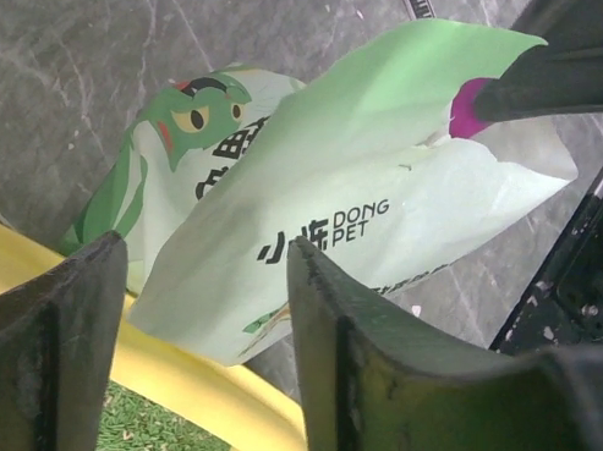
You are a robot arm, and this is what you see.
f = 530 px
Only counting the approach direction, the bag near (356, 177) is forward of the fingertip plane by 0.042 m.
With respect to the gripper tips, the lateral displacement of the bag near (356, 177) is 0.053 m to the right.
